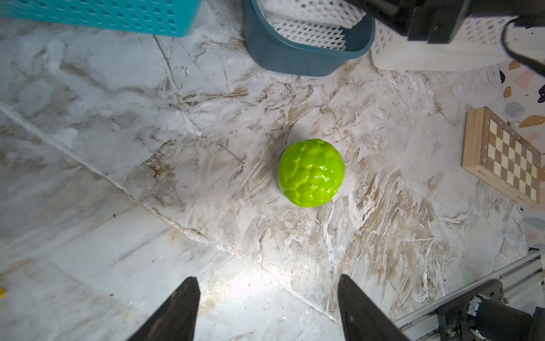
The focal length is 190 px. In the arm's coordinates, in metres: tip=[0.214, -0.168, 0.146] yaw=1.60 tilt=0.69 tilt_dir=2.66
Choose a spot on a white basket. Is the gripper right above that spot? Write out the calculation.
White basket: pixel (432, 57)
Where the gripper would land: (226, 238)
Gap right in the picture ≈ 0.279 m
Gap up in the picture ≈ 0.231 m
Picture right, in the arm's axes = (cos(yaw), sin(yaw)) = (cos(1.60), sin(1.60)) = (-0.029, 1.000)
Picture up, in the arm's axes = (-sin(yaw), cos(yaw)) = (-1.000, -0.029)
Move = gap right × picture right + gap up × picture up = 0.279 × (-0.029, 1.000) + 0.231 × (-1.000, -0.029) = (-0.239, 0.272) m
Target = tip + move = (0.214, -0.168) + (-0.239, 0.272) = (-0.025, 0.104) m
Length of the move = √((-0.239)² + 0.272²) = 0.362 m
Lined up (within 0.02 m)? 0.362 ≥ 0.02, so no
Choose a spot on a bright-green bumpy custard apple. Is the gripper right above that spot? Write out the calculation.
Bright-green bumpy custard apple: pixel (311, 168)
Where the gripper would land: (226, 238)
Gap right in the picture ≈ 0.072 m
Gap up in the picture ≈ 0.069 m
Picture right, in the arm's axes = (cos(yaw), sin(yaw)) = (cos(1.60), sin(1.60)) = (-0.029, 1.000)
Picture up, in the arm's axes = (-sin(yaw), cos(yaw)) = (-1.000, -0.029)
Move = gap right × picture right + gap up × picture up = 0.072 × (-0.029, 1.000) + 0.069 × (-1.000, -0.029) = (-0.071, 0.070) m
Target = tip + move = (0.214, -0.168) + (-0.071, 0.070) = (0.143, -0.098) m
Length of the move = √((-0.071)² + 0.070²) = 0.100 m
Lined up (within 0.02 m)? 0.100 ≥ 0.02, so no
